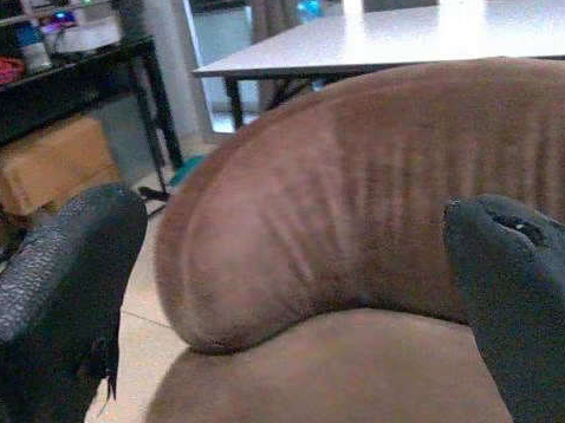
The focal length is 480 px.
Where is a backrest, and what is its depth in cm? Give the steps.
Location: (310, 217)
Edge pixels: (371, 75), (402, 309)
Apparent size = √((402 - 371)² + (309 - 75)²) = 236 px
True size ≈ 38.0 cm
Depth = focal length · true size / apparent size = 480 · 38.0 / 236 = 77.3 cm
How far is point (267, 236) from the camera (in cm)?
73.9
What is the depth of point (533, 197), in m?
0.62
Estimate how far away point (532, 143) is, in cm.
62.8
